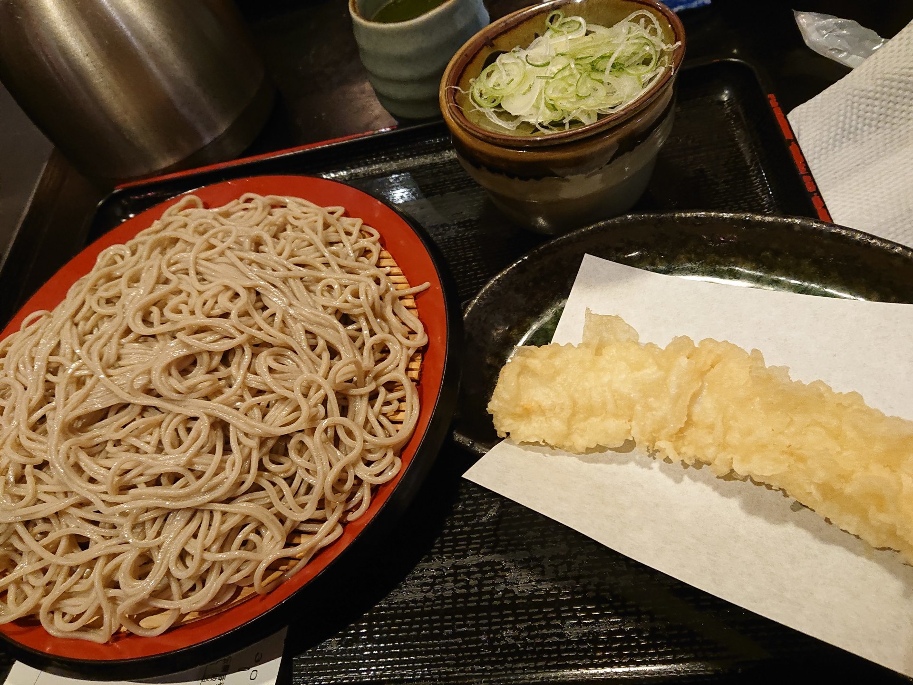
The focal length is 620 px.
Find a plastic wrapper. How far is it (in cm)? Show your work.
Position in the image: (838, 37)
Endpoints: (796, 22), (875, 50)
Size in pixels = √((875 - 796)² + (50 - 22)²) = 84 px
Real size ≈ 4.5 cm
Distance = focal length · real size / size in pixels = 620 · 4.5 / 84 = 33.2 cm
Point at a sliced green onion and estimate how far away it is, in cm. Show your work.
Position in the image: (573, 72)
Endpoints: (473, 105), (675, 43)
Size in pixels = √((675 - 473)² + (105 - 43)²) = 211 px
Real size ≈ 8.9 cm
Distance = focal length · real size / size in pixels = 620 · 8.9 / 211 = 26.2 cm
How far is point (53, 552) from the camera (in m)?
0.237
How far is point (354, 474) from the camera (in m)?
0.236
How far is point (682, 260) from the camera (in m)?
0.269
